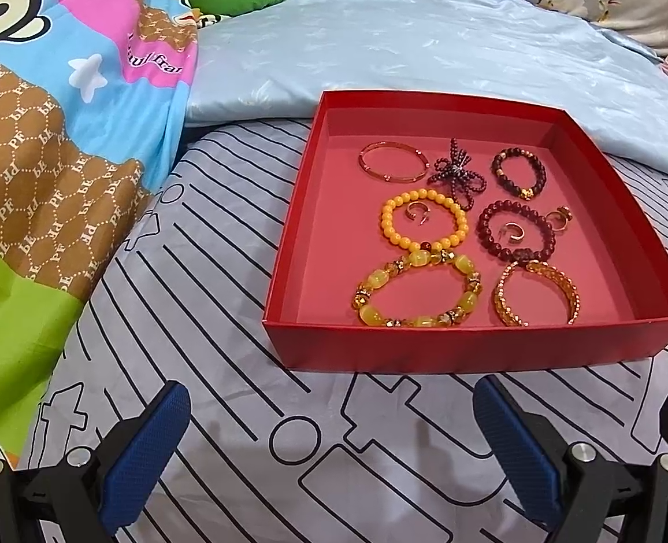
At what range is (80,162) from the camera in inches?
10.93

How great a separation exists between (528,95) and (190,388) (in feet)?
1.392

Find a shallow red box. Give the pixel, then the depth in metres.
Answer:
(444, 350), 0.152 metres

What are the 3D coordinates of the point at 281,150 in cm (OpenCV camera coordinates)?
(-5.0, -11.6, 32.3)

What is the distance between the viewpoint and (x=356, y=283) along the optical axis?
8.49 inches

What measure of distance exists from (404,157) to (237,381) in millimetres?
229

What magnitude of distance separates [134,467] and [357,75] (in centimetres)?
38.5

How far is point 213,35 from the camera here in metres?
0.538

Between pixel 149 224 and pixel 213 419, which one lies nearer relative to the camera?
pixel 213 419

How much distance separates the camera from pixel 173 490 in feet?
0.471

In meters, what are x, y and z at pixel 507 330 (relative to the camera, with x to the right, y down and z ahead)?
(0.073, 0.025, 0.136)

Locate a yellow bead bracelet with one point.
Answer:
(424, 221)

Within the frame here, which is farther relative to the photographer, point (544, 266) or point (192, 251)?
point (192, 251)

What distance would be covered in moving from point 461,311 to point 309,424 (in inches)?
4.08

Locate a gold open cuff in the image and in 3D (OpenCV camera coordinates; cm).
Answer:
(537,295), at (12.9, 1.5, 20.0)

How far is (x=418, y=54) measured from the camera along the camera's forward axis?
0.391 meters

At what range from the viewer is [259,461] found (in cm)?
15.5

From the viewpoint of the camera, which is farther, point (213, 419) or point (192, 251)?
point (192, 251)

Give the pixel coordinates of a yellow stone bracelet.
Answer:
(418, 295)

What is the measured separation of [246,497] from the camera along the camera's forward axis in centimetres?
14.3

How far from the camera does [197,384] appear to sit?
18.2cm

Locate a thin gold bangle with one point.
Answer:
(393, 162)
